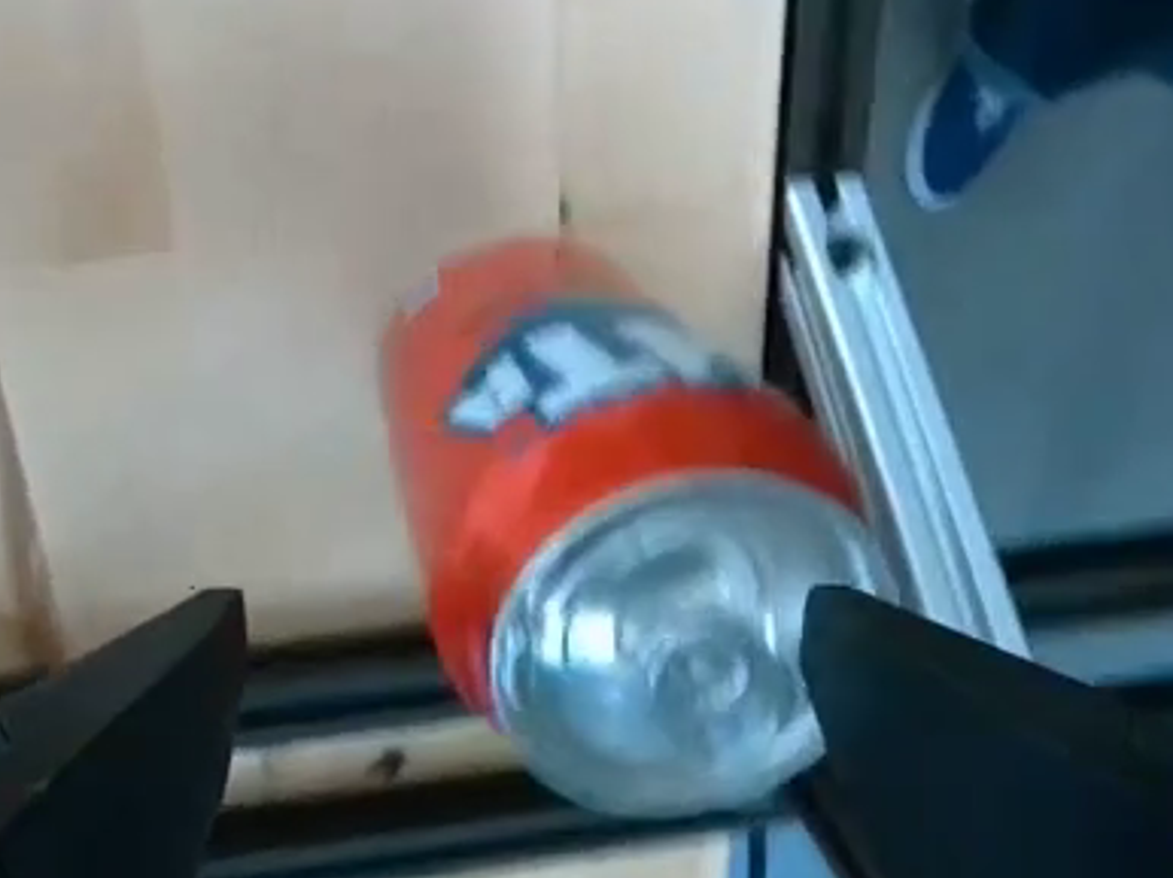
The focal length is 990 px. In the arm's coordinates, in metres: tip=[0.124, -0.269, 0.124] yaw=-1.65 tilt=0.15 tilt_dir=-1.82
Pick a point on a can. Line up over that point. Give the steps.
Can: pixel (624, 487)
Going straight down, the gripper lands at: (491, 534)
Error right in the image ≈ 0.016 m
Error up in the image ≈ 0.008 m
Image right, in the arm's axes = (cos(yaw), sin(yaw)) = (cos(-1.65), sin(-1.65)) = (-0.079, -0.997)
Image up, in the arm's axes = (-sin(yaw), cos(yaw)) = (0.997, -0.079)
Move = error right × image right + error up × image up = 0.016 × (-0.079, -0.997) + 0.008 × (0.997, -0.079) = (0.007, -0.017) m
New position = tip + move = (0.124, -0.269) + (0.007, -0.017) = (0.131, -0.286) m
Distance to move = √(0.007² + (-0.017)²) = 0.018 m
Lined up to begin with (within 0.02 m)? 0.018 < 0.02, so yes
